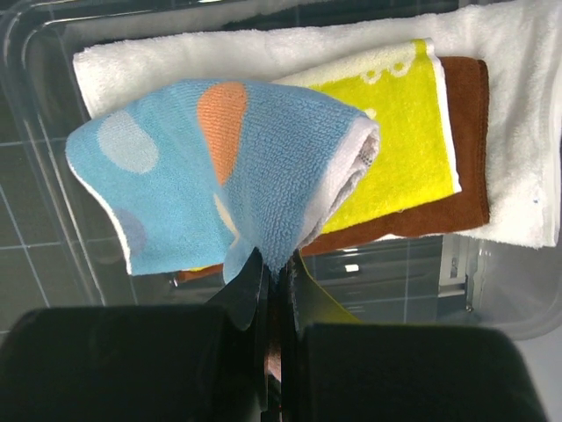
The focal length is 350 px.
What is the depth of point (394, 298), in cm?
40.0
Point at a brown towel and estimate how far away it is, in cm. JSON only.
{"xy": [463, 211], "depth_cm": 30.2}
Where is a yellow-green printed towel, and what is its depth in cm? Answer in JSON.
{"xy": [395, 83], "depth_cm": 24.8}
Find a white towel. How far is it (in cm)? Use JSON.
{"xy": [515, 35], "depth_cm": 25.1}
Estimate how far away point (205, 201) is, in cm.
24.9
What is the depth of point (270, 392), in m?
0.099
